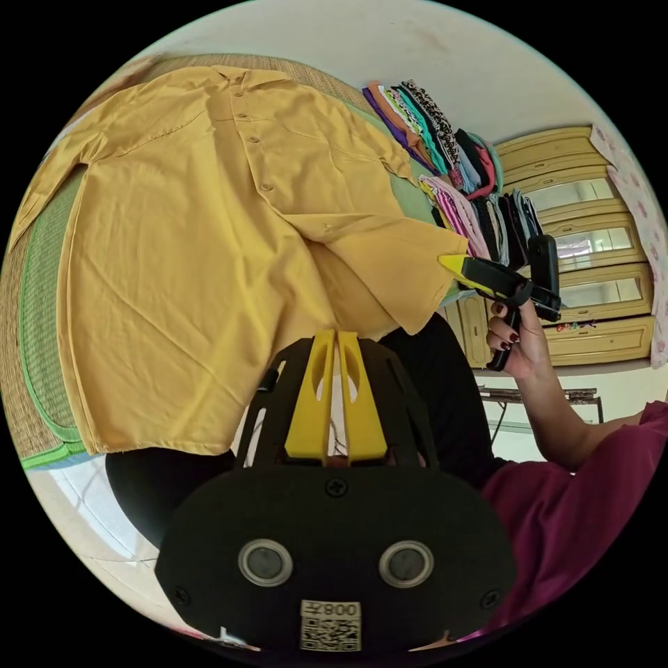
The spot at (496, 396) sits 1.037 metres from the camera.
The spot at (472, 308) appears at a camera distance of 1.623 metres.
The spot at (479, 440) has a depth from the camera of 0.307 metres.
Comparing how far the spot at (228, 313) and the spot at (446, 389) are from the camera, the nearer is the spot at (228, 313).
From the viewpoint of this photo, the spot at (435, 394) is 0.374 metres away.
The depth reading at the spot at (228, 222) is 0.191 metres.
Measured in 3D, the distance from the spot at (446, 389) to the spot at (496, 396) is 1.130 metres.
